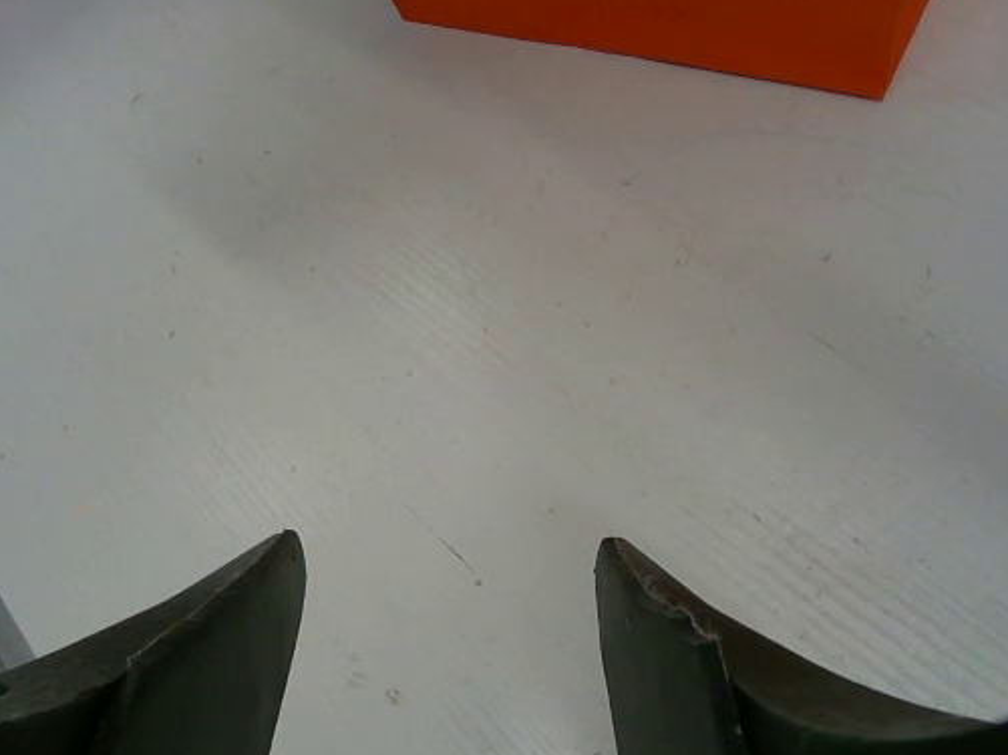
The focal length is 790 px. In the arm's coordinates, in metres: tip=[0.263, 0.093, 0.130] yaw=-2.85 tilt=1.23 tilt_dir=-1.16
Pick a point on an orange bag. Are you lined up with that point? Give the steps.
Orange bag: pixel (831, 33)
Going straight down, the gripper lands at: (575, 629)
Gap right in the image ≈ 0.096 m
Gap up in the image ≈ 0.184 m
Image right, in the arm's axes = (cos(yaw), sin(yaw)) = (cos(-2.85), sin(-2.85)) = (-0.958, -0.287)
Image up, in the arm's axes = (-sin(yaw), cos(yaw)) = (0.287, -0.958)
Move = gap right × image right + gap up × image up = 0.096 × (-0.958, -0.287) + 0.184 × (0.287, -0.958) = (-0.039, -0.204) m
Goal = tip + move = (0.263, 0.093) + (-0.039, -0.204) = (0.224, -0.111) m
Length of the move = √((-0.039)² + (-0.204)²) = 0.208 m
Lined up (within 0.02 m)? 0.208 ≥ 0.02, so no
